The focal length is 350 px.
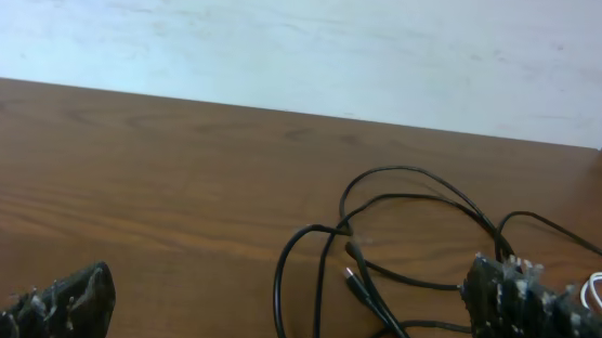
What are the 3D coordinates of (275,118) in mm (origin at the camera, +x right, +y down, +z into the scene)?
(-42, -82, 574)

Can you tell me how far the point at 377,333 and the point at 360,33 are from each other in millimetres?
422

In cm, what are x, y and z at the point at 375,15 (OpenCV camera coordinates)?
(10.9, -22.5, 52.0)

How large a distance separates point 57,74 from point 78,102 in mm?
92

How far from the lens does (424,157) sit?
0.532 meters

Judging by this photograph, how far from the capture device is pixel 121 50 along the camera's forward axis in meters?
0.551

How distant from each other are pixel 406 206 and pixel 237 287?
227 mm

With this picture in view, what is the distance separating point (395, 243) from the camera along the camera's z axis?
0.365 m

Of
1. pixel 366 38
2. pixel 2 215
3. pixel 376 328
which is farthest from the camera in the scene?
pixel 366 38

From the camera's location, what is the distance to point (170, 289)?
280mm

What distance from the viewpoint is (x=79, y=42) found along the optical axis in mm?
545

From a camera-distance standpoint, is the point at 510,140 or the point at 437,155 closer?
the point at 437,155

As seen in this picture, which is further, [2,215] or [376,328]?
[2,215]

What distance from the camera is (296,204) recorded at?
397mm

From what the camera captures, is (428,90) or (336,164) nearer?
(336,164)

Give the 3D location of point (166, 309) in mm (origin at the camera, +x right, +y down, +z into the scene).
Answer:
(-104, 108, 265)

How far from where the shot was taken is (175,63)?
1.836ft

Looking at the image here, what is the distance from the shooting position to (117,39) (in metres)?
0.542

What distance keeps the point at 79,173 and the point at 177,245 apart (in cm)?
16.7

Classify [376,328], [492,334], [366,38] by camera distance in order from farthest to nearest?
[366,38]
[376,328]
[492,334]

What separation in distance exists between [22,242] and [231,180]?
209 mm

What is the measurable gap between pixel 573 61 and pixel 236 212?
0.557m

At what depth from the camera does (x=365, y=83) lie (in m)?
0.575
